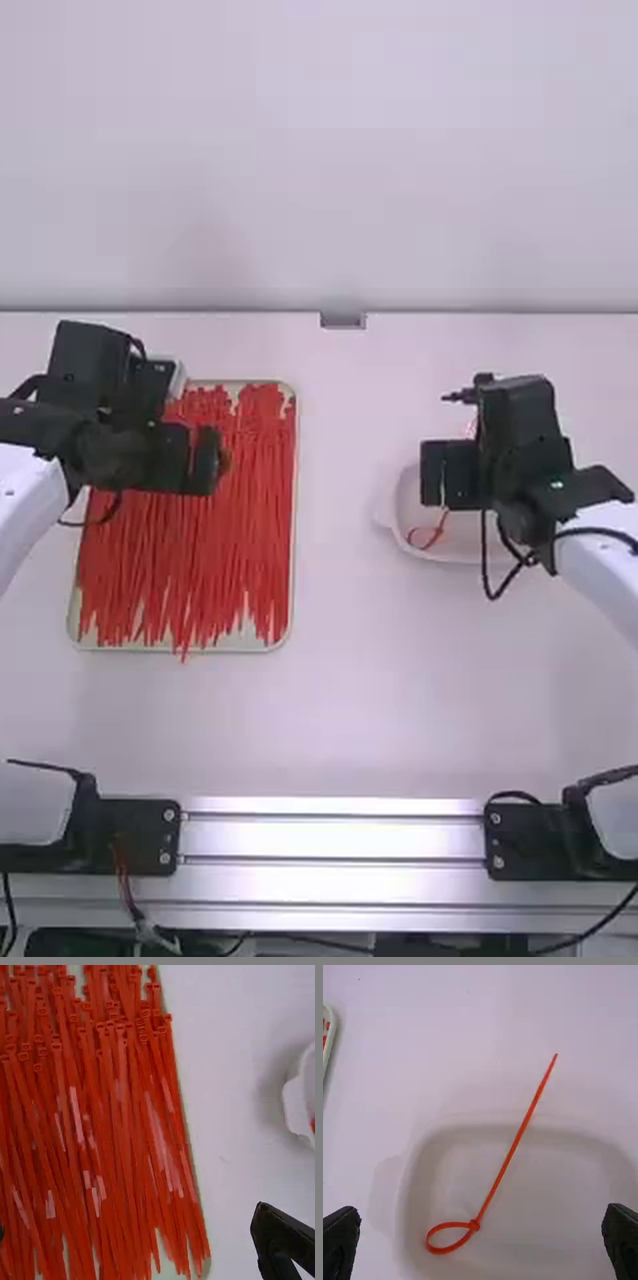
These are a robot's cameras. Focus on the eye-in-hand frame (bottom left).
Query: What's the straight-line gap from fingertip to the white plastic container at column 297, row 1096?
Result: ~10.3 in.
